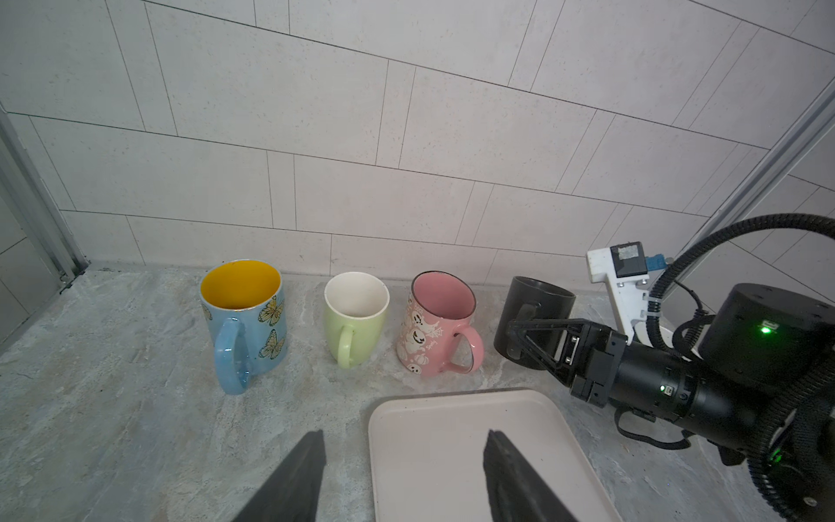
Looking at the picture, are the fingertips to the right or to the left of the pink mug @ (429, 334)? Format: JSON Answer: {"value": "left"}
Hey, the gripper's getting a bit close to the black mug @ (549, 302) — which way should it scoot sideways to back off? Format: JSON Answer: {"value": "left"}
